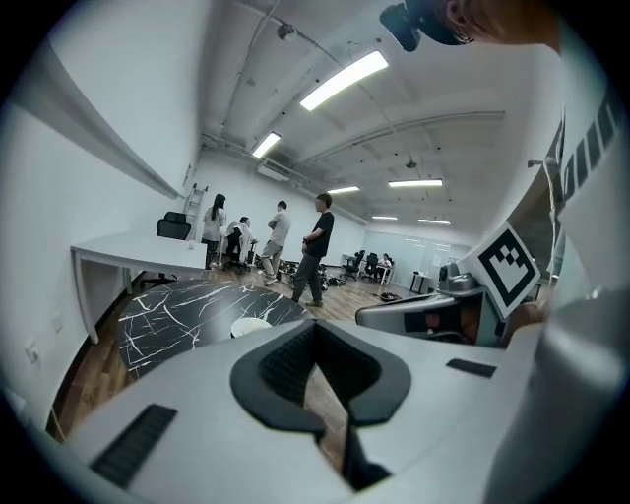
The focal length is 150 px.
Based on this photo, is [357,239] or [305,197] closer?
[305,197]

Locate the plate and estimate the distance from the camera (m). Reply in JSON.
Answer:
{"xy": [249, 325], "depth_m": 0.497}

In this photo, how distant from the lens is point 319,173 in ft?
15.928

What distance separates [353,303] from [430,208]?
5.310 m

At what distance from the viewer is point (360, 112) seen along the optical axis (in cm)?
201.3

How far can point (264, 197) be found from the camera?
4465mm

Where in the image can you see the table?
(177, 310)

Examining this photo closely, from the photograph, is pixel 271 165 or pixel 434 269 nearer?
pixel 271 165

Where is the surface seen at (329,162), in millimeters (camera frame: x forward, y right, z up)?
(4063, 443, 2532)

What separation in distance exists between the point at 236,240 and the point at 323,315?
7.496 ft

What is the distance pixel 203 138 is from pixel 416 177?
5.938 metres

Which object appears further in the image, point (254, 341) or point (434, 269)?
point (434, 269)

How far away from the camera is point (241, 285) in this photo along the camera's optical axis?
2.768ft

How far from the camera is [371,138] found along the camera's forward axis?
2551 millimetres

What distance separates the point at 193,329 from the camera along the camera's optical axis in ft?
1.207

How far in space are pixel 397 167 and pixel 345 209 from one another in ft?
9.198

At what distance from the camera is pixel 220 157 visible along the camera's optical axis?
3480 mm

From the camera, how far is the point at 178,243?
1198mm

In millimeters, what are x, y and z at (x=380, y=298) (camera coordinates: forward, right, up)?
(3590, 1737, -1358)
